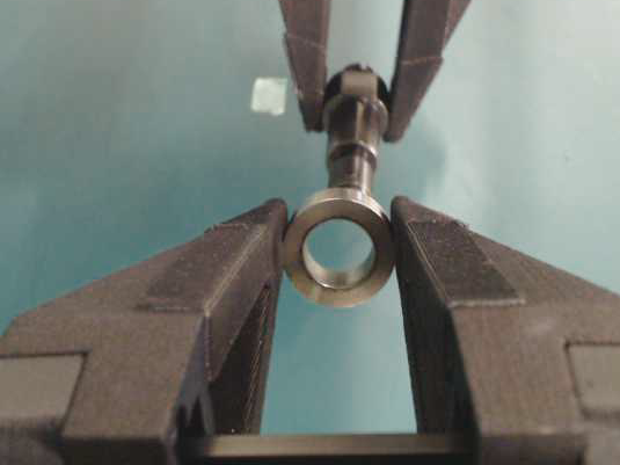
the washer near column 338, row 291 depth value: 15.9 cm
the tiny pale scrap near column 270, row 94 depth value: 24.2 cm
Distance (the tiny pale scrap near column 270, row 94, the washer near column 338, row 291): 10.1 cm
